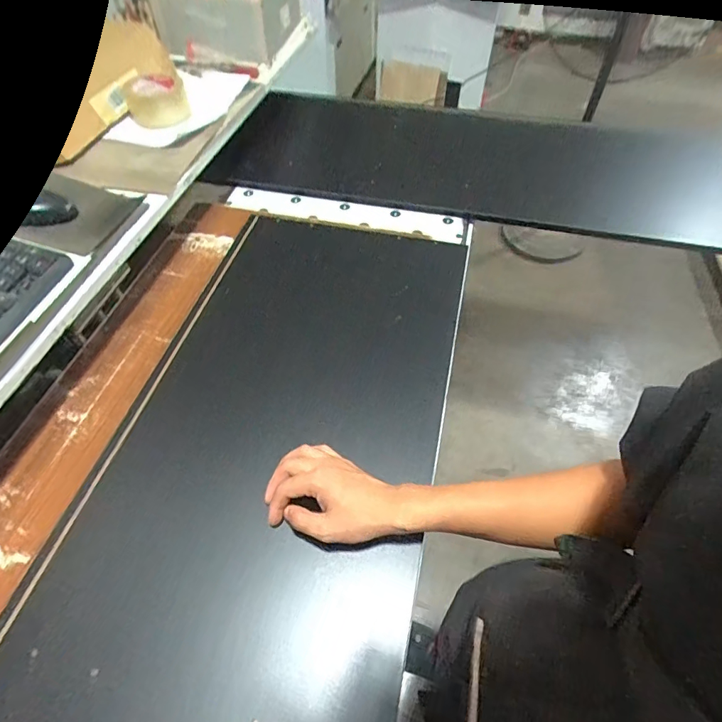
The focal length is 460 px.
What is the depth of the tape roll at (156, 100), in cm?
79.9
